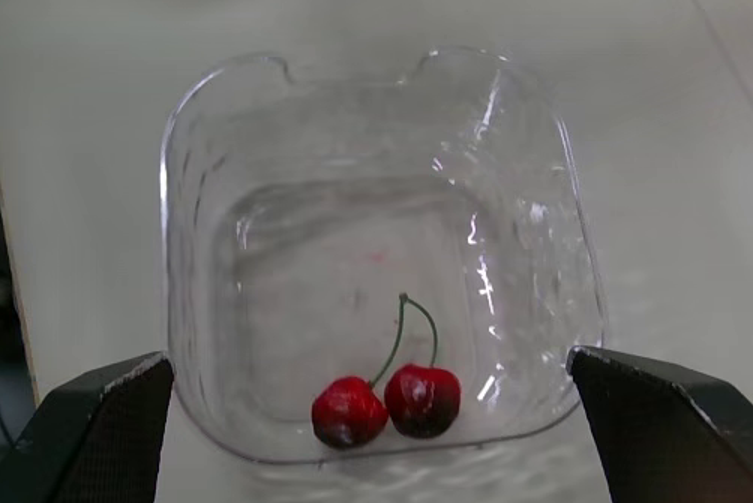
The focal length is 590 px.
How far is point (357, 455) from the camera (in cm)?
25.2
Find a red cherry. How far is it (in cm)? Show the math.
Position in the image: (348, 415)
Edges: (322, 441), (373, 390)
Span in the image = √((373 − 322)² + (441 − 390)²) = 72 px
Physical span ≈ 3.0 cm
Distance from the camera = focal length × physical span / span in the image = 590 × 3.0 / 72 = 24.6 cm
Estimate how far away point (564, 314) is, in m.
0.27
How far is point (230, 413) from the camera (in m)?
0.26
